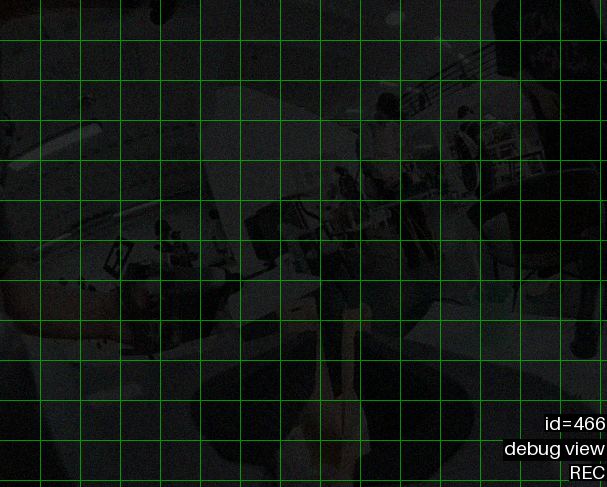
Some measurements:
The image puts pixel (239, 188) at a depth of 270 centimetres.
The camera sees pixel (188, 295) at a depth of 23 centimetres.
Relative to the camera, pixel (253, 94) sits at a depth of 303 centimetres.
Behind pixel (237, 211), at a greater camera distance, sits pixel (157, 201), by 134 centimetres.
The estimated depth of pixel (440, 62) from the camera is 347 centimetres.
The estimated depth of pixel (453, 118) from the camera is 375 centimetres.
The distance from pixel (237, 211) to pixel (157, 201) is 269 centimetres.
